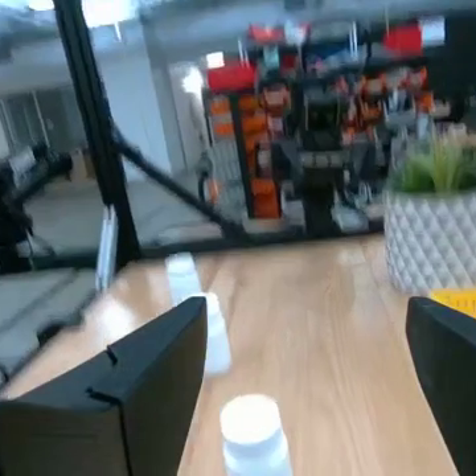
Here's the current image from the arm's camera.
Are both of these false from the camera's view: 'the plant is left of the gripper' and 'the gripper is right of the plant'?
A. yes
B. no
A
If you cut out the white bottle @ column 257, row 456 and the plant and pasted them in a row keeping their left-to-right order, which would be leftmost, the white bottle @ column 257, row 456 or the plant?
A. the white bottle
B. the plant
A
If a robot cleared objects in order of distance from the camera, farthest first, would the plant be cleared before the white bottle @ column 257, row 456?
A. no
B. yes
B
